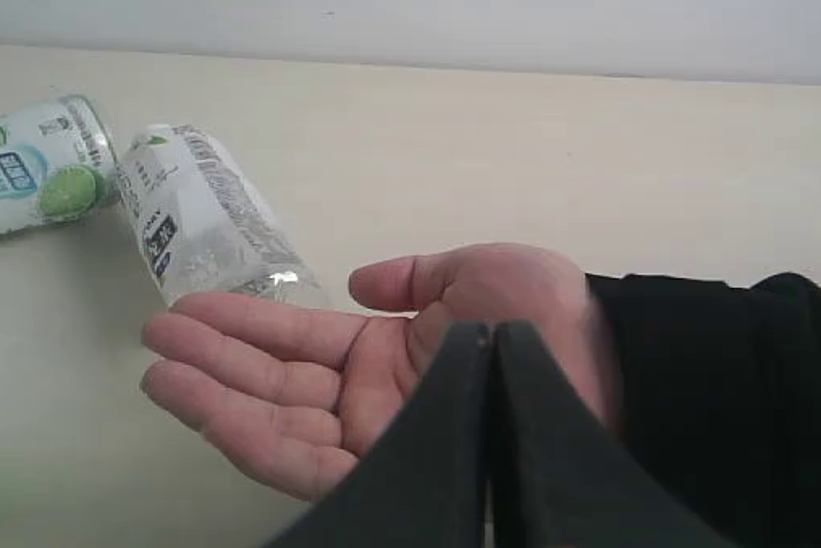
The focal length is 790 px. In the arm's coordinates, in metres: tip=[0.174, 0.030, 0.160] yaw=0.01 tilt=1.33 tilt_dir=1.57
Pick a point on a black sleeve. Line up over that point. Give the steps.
Black sleeve: pixel (813, 400)
Spot straight below the gripper: below the image
Gap right in the image ~ 0.096 m
Gap up in the image ~ 0.065 m
Image right, in the arm's axes = (cos(yaw), sin(yaw)) = (cos(0.01), sin(0.01)) = (1.000, 0.010)
Image up, in the arm's axes = (-sin(yaw), cos(yaw)) = (-0.010, 1.000)
Move = gap right * image right + gap up * image up = 0.096 * (1.000, 0.010) + 0.065 * (-0.010, 1.000) = (0.095, 0.066) m
Target = tip + move = (0.174, 0.030) + (0.095, 0.066) = (0.269, 0.096) m
Distance to move = sqrt(0.095**2 + 0.066**2) = 0.116 m
Already lined up (within 0.02 m)? 0.116 >= 0.02, so no
